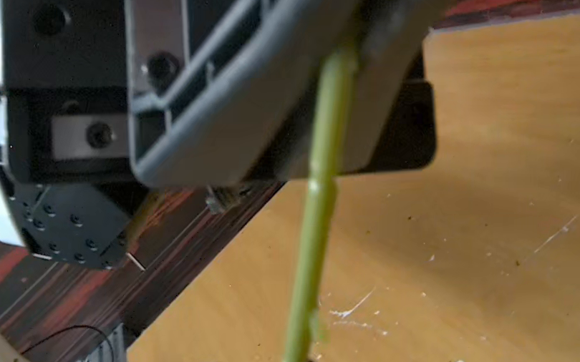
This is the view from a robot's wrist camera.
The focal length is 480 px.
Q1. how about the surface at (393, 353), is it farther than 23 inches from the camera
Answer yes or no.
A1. no

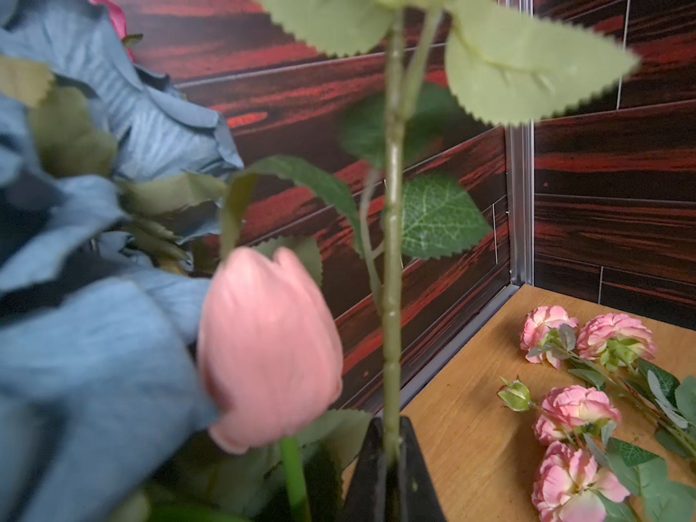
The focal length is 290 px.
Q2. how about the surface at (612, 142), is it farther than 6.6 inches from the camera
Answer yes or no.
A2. yes

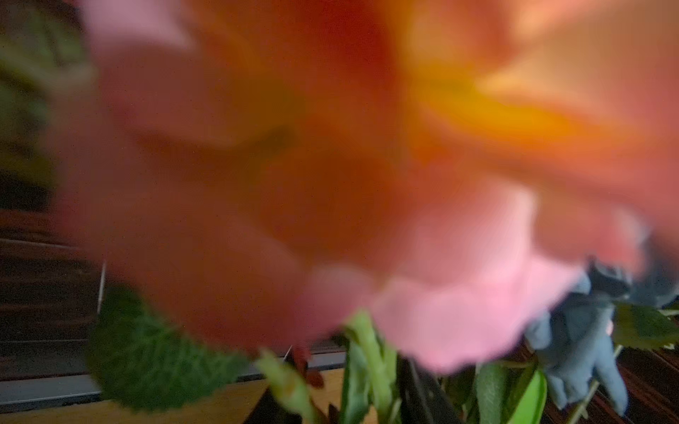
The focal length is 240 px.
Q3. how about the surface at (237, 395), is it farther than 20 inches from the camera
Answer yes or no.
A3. no

